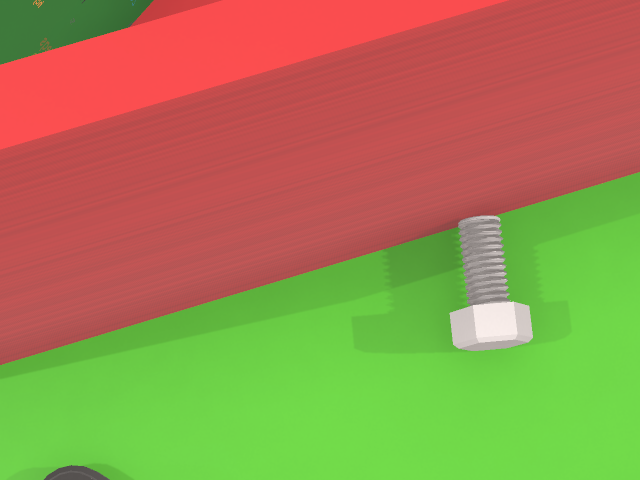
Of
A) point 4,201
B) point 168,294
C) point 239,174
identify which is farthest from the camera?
point 168,294

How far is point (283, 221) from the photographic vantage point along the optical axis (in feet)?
1.042

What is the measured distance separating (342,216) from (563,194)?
8.5 cm

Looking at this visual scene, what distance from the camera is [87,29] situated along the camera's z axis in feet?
1.221

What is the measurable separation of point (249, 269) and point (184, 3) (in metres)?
0.089

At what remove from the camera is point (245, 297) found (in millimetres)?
383

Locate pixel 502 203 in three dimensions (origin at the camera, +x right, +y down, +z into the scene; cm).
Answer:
(5.0, -1.0, 37.3)

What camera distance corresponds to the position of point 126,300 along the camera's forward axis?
0.348 metres

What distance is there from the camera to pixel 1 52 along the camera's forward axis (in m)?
0.338

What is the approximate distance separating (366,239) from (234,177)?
0.100 metres

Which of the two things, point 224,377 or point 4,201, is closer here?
point 4,201

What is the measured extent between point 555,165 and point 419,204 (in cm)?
3.6

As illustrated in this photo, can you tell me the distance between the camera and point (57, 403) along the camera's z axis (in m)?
0.377

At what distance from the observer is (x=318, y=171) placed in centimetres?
28.5

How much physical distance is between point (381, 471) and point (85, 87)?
7.28 inches

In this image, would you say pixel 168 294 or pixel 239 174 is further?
pixel 168 294

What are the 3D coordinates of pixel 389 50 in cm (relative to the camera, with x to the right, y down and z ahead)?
(1.1, -3.1, 22.6)

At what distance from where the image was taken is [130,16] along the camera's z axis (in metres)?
0.391

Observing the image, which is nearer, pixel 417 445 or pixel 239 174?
pixel 239 174

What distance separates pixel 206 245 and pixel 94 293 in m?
0.033

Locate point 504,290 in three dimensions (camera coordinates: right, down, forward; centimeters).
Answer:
(5.0, 1.4, 37.0)

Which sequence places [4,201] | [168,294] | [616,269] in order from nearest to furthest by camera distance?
1. [4,201]
2. [168,294]
3. [616,269]

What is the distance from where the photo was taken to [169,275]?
1.102 ft
